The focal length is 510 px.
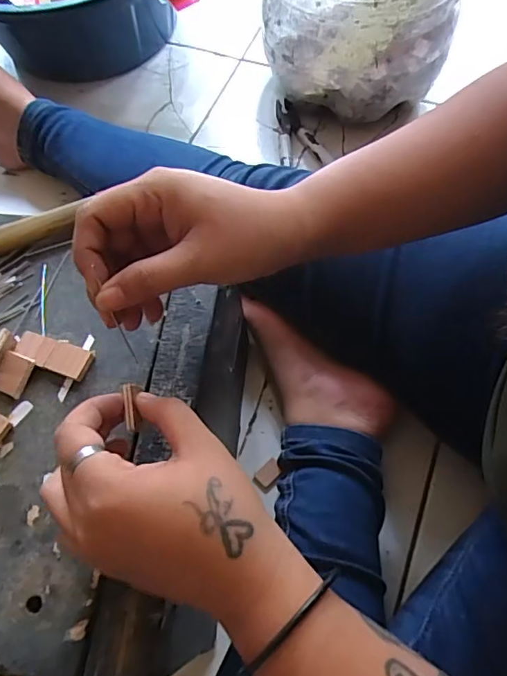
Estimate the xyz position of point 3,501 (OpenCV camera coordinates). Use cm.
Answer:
(-14.2, 9.2, 30.1)

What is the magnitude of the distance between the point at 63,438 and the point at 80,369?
0.094 m

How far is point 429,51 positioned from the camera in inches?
23.09

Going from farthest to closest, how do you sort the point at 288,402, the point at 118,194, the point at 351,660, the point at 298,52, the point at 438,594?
1. the point at 298,52
2. the point at 288,402
3. the point at 438,594
4. the point at 118,194
5. the point at 351,660

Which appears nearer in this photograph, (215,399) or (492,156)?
(492,156)

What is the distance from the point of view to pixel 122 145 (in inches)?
22.71

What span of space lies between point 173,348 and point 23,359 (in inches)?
3.62

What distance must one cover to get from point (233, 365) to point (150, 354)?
11.6 cm

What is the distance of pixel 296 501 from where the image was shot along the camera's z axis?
42.3 centimetres

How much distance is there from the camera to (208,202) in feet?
0.814

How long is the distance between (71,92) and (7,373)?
59.1 centimetres

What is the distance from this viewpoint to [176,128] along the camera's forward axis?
27.68 inches

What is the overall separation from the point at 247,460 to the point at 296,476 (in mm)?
79

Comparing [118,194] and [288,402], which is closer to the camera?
[118,194]

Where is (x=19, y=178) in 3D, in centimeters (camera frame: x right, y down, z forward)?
(-30.9, -21.2, 67.7)

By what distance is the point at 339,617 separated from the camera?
22.3 cm

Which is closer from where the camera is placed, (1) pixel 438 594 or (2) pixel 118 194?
(2) pixel 118 194

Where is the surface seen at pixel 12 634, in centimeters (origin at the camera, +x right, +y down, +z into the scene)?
(-12.3, 15.1, 27.3)

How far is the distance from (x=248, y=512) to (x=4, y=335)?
0.634ft

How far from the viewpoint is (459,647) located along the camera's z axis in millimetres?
322

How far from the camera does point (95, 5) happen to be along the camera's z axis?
2.019ft

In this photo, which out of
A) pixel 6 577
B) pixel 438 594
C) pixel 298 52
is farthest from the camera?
pixel 298 52

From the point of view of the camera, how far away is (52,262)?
36.8 centimetres
